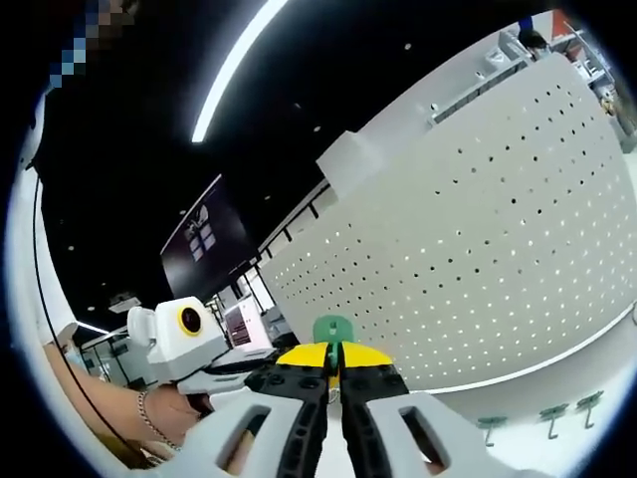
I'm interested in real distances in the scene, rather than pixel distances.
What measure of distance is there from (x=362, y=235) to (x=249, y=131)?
255.4 centimetres

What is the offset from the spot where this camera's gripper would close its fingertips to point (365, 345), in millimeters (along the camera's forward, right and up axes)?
(217, 52, -125)

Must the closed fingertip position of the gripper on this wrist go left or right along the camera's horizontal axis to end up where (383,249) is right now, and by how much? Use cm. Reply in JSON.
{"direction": "right", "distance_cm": 6.0}

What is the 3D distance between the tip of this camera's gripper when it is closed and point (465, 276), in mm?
177

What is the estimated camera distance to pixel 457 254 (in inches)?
8.54

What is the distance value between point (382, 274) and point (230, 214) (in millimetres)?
564

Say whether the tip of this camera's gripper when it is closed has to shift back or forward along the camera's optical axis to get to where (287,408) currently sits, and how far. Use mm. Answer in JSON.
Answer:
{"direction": "back", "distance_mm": 79}

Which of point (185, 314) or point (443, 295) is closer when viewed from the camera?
point (185, 314)

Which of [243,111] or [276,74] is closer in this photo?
[276,74]

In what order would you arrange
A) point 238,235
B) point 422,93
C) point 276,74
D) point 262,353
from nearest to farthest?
point 262,353 → point 238,235 → point 276,74 → point 422,93

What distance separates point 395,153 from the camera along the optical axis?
97.88 inches

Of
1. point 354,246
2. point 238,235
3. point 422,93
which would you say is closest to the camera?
point 354,246

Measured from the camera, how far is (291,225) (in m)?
4.712

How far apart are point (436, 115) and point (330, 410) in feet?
7.714

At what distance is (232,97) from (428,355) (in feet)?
8.106

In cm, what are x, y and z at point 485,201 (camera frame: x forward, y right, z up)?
(18.2, 16.9, 4.7)

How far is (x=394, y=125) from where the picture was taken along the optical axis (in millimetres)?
2382

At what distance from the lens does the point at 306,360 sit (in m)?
0.082

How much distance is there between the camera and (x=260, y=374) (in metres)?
0.112

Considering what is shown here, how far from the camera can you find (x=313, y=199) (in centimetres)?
413.8

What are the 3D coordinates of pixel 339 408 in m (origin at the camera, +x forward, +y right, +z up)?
(0.371, 0.021, -0.373)

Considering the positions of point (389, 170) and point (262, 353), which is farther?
point (389, 170)

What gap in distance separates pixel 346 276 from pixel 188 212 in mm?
750

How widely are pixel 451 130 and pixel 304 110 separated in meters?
2.632

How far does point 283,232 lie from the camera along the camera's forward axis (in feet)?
16.044

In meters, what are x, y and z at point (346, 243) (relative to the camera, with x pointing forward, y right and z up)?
(0.312, 0.024, 0.001)

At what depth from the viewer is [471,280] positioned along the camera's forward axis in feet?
0.694
